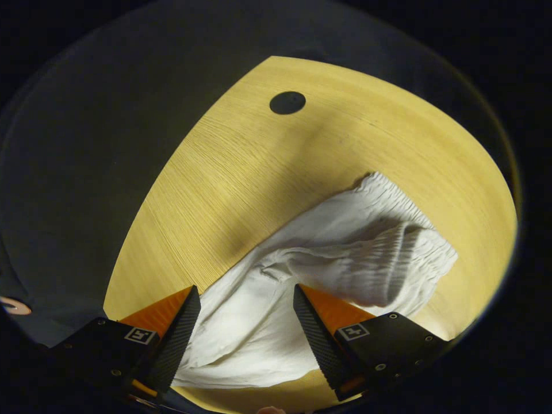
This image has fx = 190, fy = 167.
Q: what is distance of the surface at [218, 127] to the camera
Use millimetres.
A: Around 278 mm
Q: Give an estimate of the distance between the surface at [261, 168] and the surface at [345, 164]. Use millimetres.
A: Around 106 mm
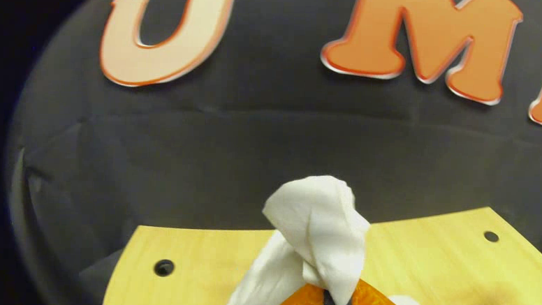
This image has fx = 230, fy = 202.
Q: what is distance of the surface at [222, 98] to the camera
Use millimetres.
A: Around 323 mm
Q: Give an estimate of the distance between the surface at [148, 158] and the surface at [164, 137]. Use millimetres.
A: Around 75 mm
